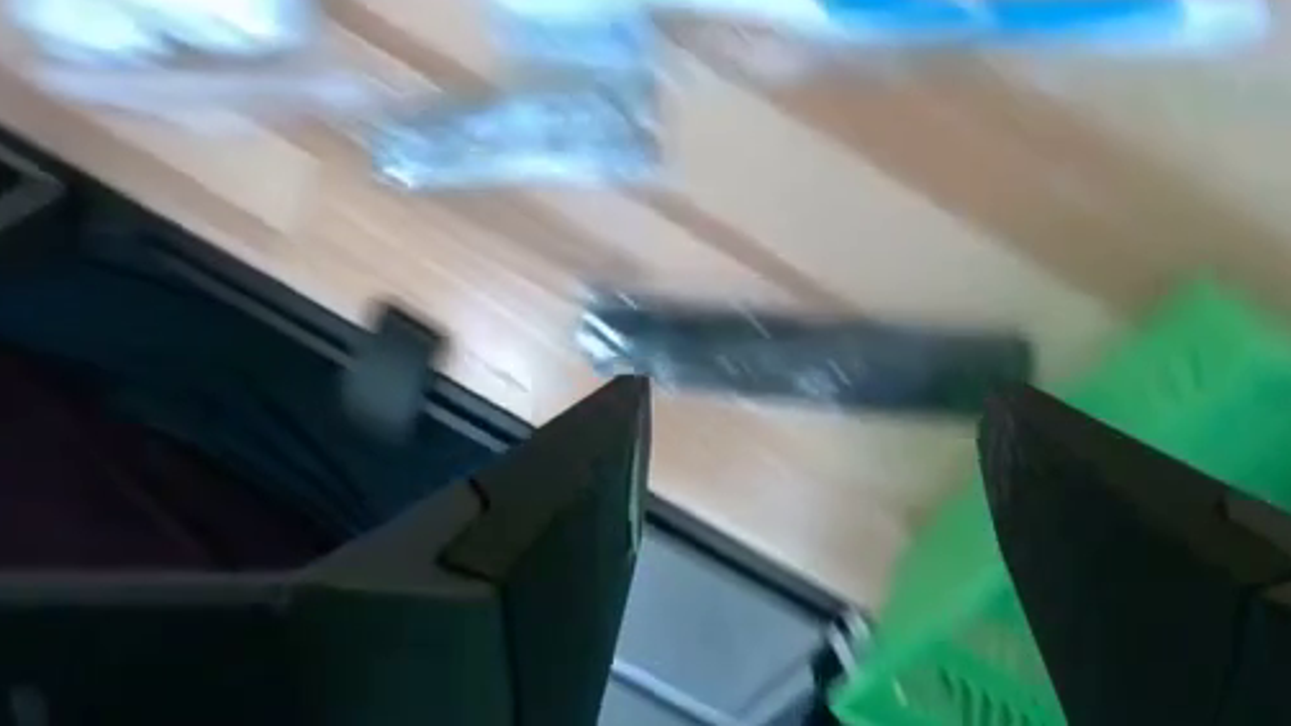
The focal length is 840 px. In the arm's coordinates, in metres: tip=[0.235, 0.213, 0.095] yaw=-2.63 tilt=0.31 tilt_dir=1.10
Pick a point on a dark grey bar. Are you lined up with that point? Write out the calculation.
Dark grey bar: pixel (802, 352)
Going straight down, the gripper lands at: (897, 130)
Error right in the picture ≈ -0.019 m
Error up in the picture ≈ -0.067 m
Picture right, in the arm's axes = (cos(yaw), sin(yaw)) = (cos(-2.63), sin(-2.63)) = (-0.872, -0.490)
Picture up, in the arm's axes = (-sin(yaw), cos(yaw)) = (0.490, -0.872)
Move = error right · picture right + error up · picture up = -0.019 · (-0.872, -0.490) + (-0.067) · (0.490, -0.872) = (-0.016, 0.068) m
New position = tip + move = (0.235, 0.213) + (-0.016, 0.068) = (0.219, 0.281) m
Distance to move = √((-0.016)² + 0.068²) = 0.070 m
Lined up (within 0.02 m)? 0.070 ≥ 0.02, so no
